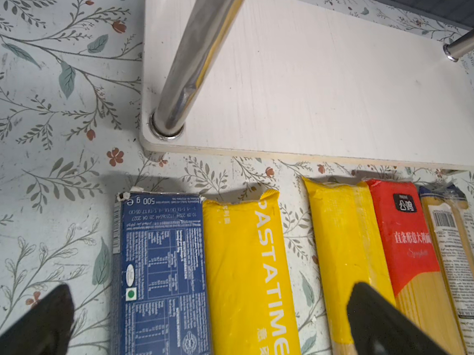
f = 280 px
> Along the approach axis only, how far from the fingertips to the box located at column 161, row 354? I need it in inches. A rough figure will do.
The approach depth from the fingertips to the box located at column 161, row 354 is about 2 in.
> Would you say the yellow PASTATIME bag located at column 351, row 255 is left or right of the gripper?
To line up with the yellow PASTATIME bag located at column 351, row 255, the gripper must shift right.
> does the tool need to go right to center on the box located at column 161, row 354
No
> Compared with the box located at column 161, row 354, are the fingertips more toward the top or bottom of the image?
The fingertips are closer to the top edge than the box located at column 161, row 354.
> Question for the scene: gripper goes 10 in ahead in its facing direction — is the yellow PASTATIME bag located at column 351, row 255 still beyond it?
No
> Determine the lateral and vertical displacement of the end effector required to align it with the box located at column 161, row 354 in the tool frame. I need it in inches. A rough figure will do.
To center the box located at column 161, row 354 on the tool axis, the gripper moves 1 in left and 5 in down.
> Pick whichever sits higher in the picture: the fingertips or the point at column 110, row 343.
The fingertips are higher in the picture.
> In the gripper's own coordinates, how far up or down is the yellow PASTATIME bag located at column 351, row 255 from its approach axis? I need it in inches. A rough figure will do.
For the arm to point straight at the yellow PASTATIME bag located at column 351, row 255, its up/down shift in the tool frame is 6 in down.
